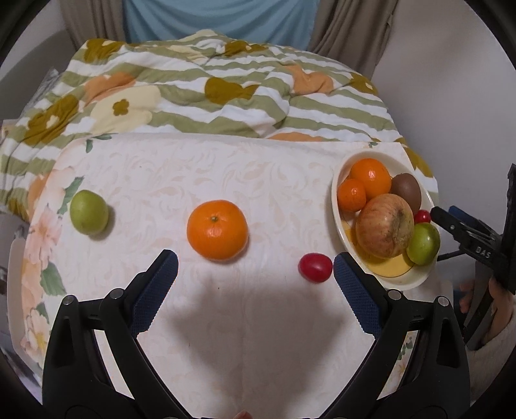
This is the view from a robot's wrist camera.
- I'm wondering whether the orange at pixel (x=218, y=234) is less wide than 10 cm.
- yes
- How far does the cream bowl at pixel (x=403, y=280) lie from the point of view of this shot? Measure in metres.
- about 0.176 m
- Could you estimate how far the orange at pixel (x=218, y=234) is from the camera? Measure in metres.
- about 0.164 m
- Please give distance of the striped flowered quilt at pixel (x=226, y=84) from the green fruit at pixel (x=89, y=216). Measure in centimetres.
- about 57.2 cm
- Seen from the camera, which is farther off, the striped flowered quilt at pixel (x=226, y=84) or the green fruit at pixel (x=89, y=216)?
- the striped flowered quilt
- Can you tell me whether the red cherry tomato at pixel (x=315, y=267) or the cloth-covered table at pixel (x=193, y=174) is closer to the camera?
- the red cherry tomato
